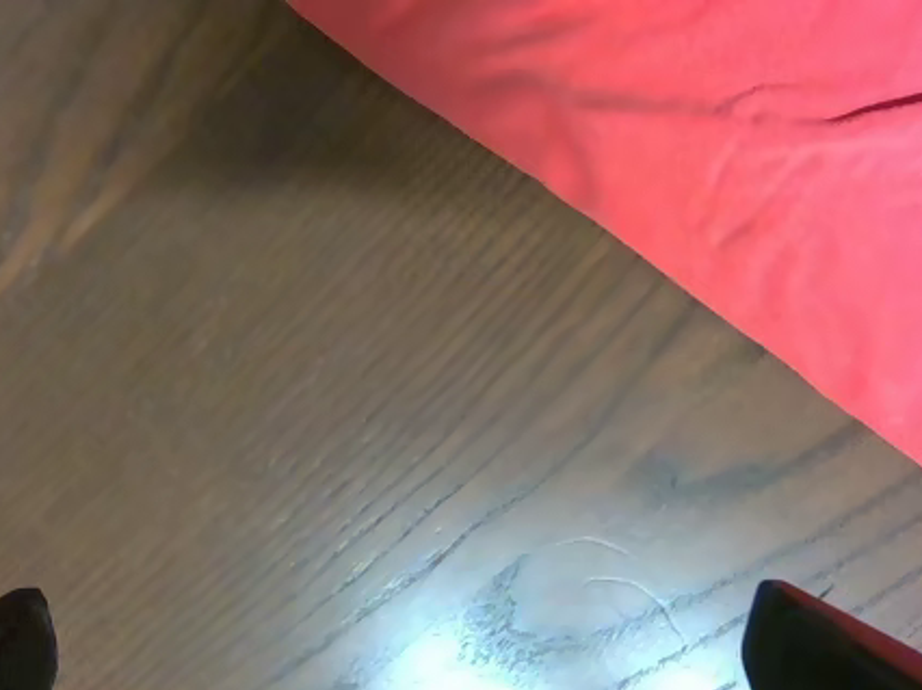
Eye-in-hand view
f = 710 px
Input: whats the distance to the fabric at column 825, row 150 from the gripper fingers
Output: About 205 millimetres
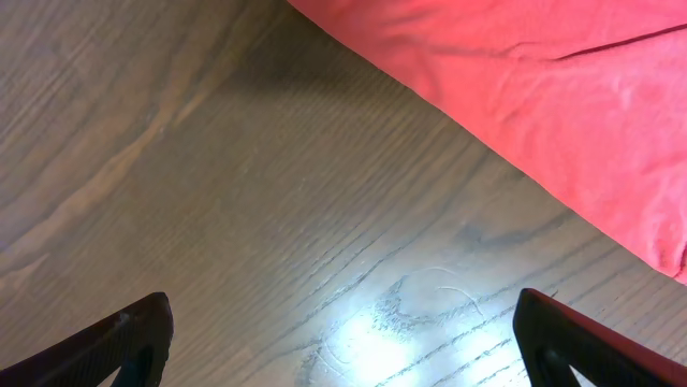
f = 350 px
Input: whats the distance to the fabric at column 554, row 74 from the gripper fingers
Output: About 204 millimetres
